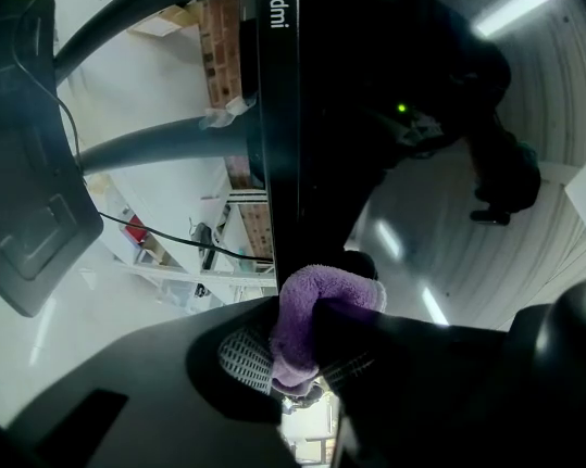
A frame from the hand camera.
Operator: Please report the distance between the lens and the point at <149, 269>.
[A] 0.704 meters
[B] 1.233 meters
Robot: A
Operator: Which of the point at <172, 194> and the point at <194, 286> is at the front, depth-wise?
[A] the point at <172, 194>
[B] the point at <194, 286>
Robot: A
Operator: What is the distance between the camera and the point at <259, 251>?
[A] 3.599 meters
[B] 1.895 meters
Robot: B
Operator: Distance of the point at <231, 164> from the lens?
[A] 0.618 meters
[B] 0.378 meters
[C] 1.652 meters
[D] 1.010 meters
Robot: D
Operator: In this image, is the point at <223, 236> over 0.5 meters away from the camera?
[A] Yes
[B] No
Robot: A
Operator: How far is the point at <223, 236> located from the point at <172, 194>?
[A] 0.248 meters
[B] 0.485 meters
Robot: B
Operator: Tell me the distance between the point at <149, 269> and the point at <194, 286>.
[A] 0.585 meters
[B] 0.272 meters
Robot: B
